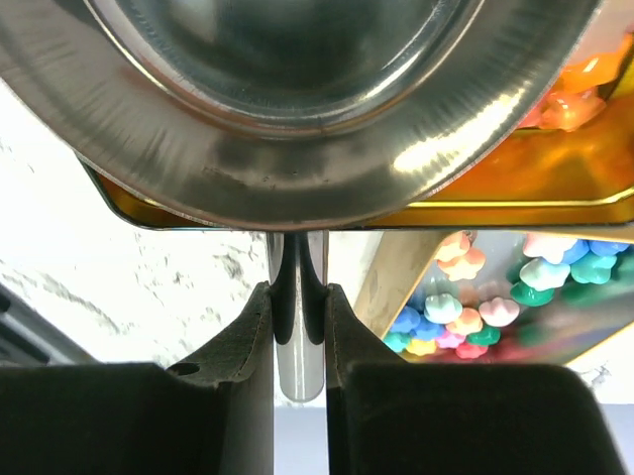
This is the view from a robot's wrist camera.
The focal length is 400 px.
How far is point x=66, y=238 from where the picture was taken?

approximately 22.0 centimetres

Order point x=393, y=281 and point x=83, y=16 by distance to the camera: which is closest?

point x=83, y=16

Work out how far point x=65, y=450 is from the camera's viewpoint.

approximately 3.1 centimetres

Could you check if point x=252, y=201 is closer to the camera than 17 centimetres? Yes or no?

yes

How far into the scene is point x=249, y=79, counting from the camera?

approximately 11.3 centimetres

